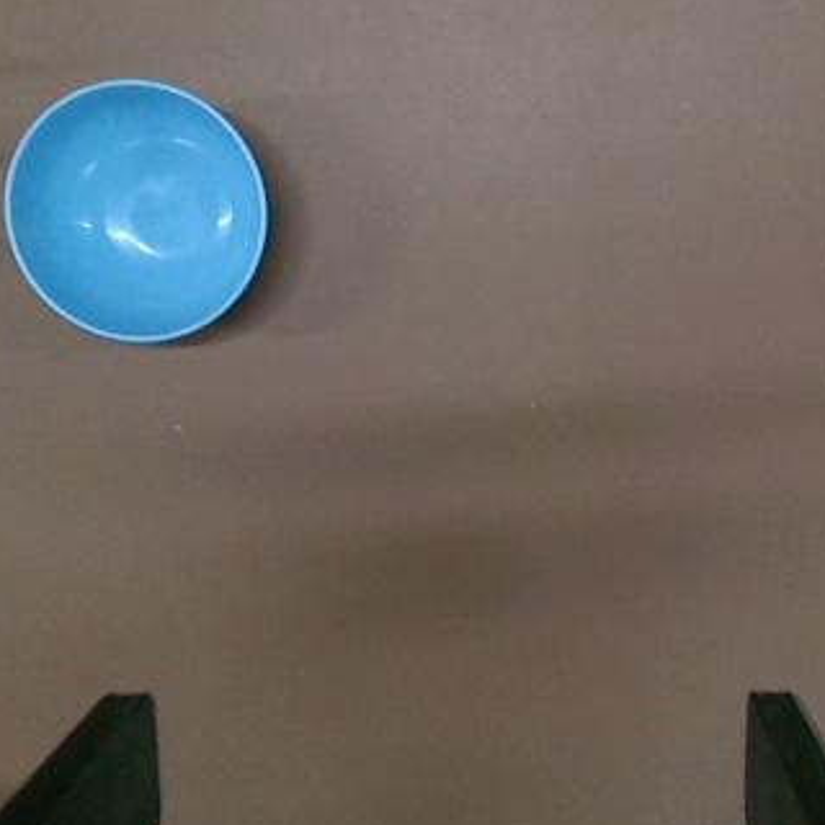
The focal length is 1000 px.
- From where this photo was taken, how far away is the blue bowl seen at column 135, row 194 (m)?
- ~0.548 meters
- Quick check: width of the blue bowl seen at column 135, row 194 (m)?
- ~0.132 meters
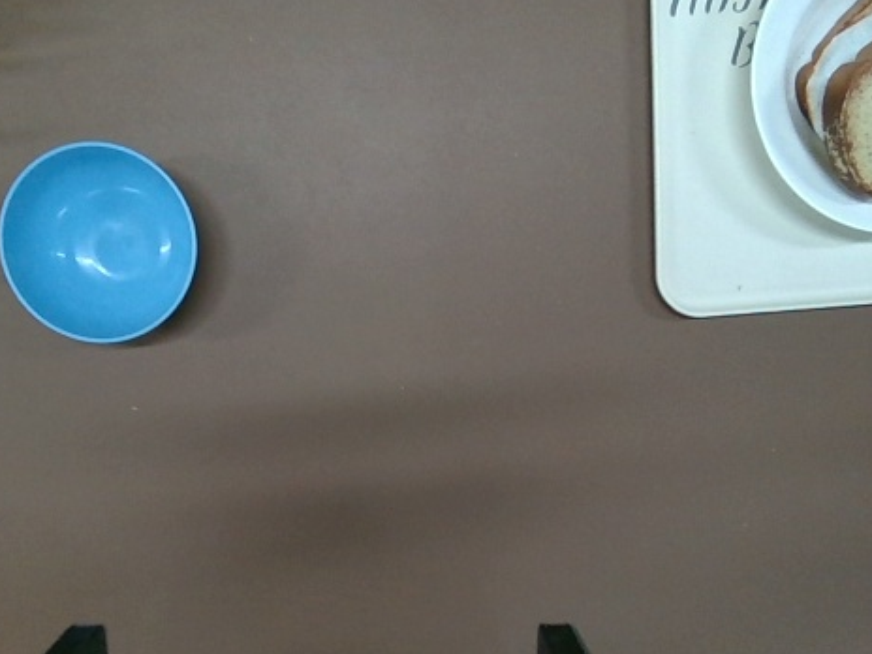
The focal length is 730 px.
- From where this photo was taken, how far away is the blue bowl seen at column 94, row 226 (m)?
- ~0.524 meters
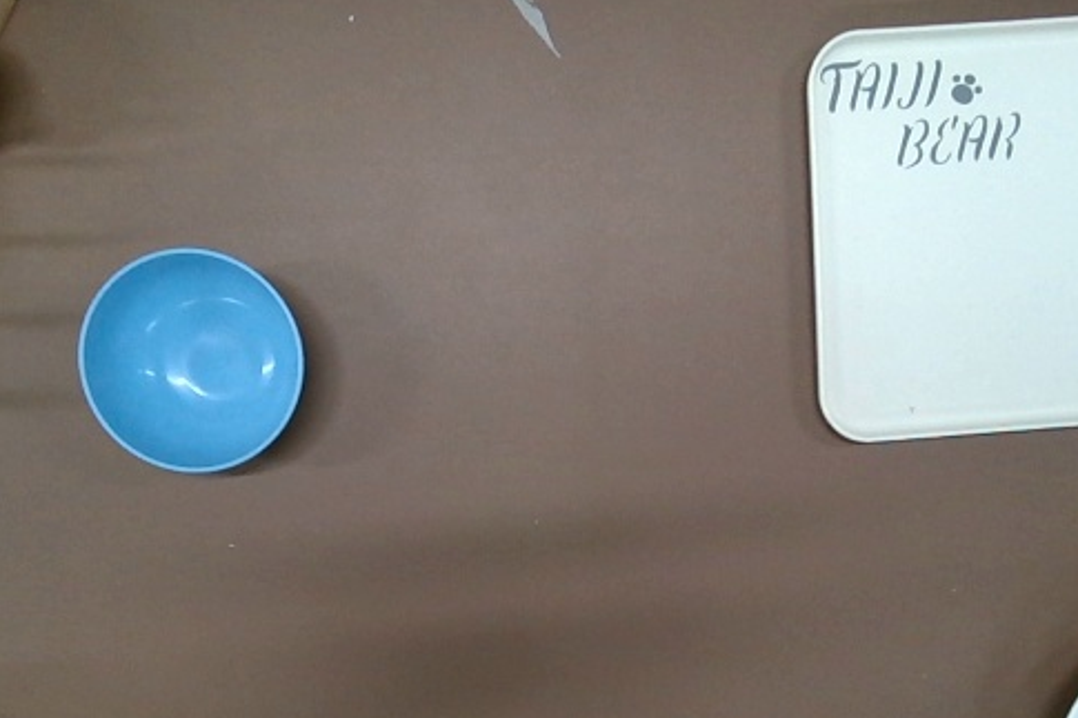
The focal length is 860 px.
- From where this photo was taken, how far away is the blue bowl seen at column 190, row 345 (m)?
- ~0.551 meters
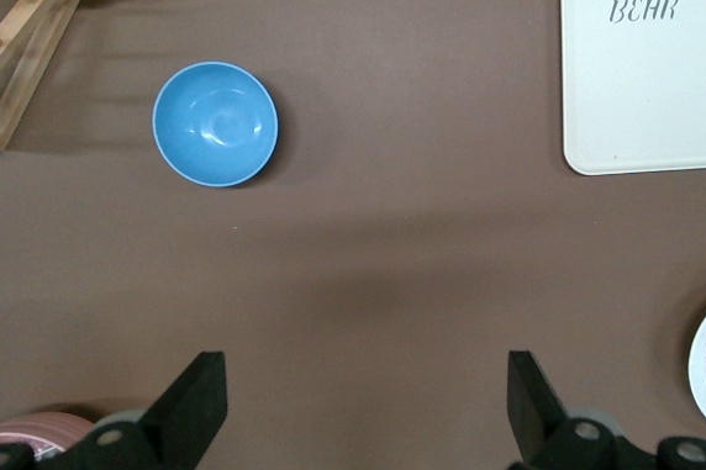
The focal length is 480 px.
- From where this photo was taken, how far away is the blue bowl seen at column 215, row 114 (m)?
- ~0.548 meters
